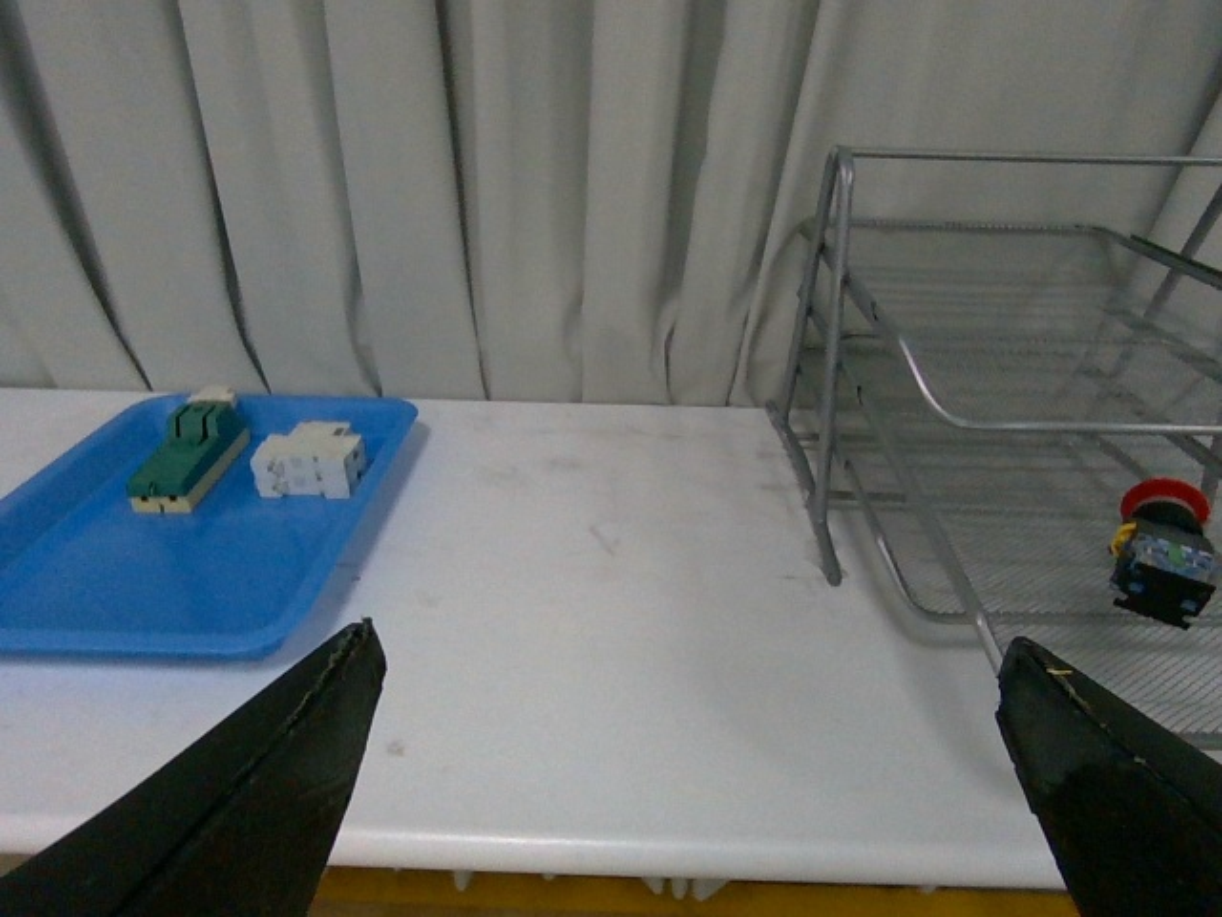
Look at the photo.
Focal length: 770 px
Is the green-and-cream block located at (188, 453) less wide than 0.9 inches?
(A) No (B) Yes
A
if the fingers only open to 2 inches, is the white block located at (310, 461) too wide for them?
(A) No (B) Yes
B
